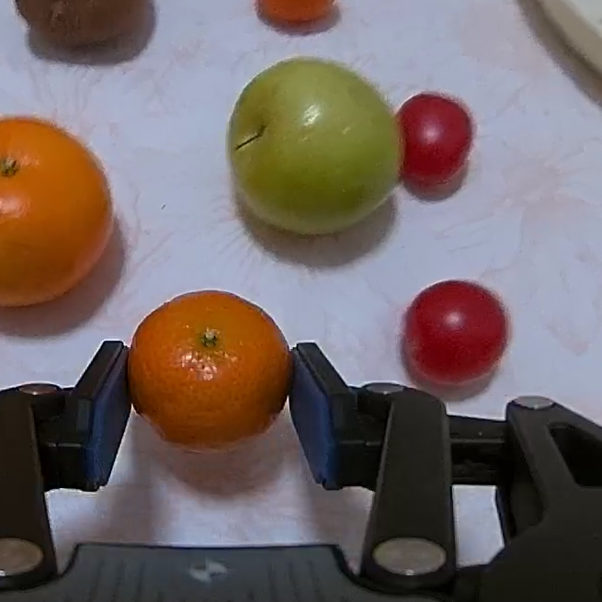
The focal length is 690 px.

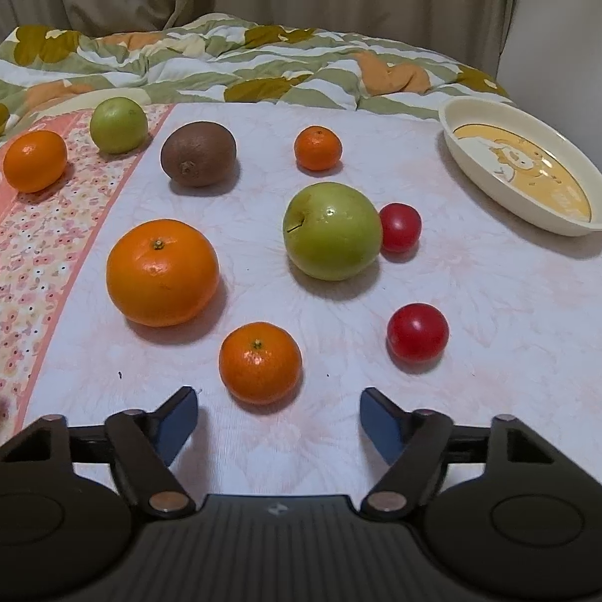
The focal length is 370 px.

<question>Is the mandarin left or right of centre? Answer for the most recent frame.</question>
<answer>Left.</answer>
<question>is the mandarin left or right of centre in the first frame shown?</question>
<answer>Left.</answer>
